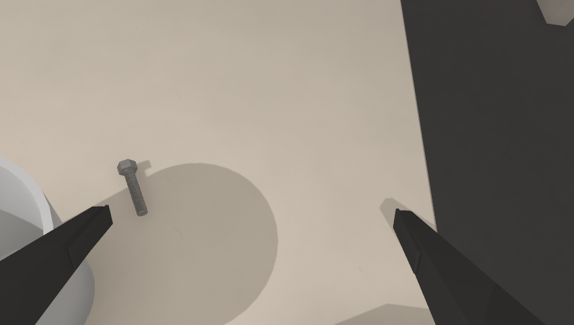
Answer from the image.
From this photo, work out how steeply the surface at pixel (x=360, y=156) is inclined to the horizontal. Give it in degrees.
0

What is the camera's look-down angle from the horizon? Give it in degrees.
61

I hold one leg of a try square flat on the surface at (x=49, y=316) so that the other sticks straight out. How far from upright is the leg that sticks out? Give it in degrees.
80

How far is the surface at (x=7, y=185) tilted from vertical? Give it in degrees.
10

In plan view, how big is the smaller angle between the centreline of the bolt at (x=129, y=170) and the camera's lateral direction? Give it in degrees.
63

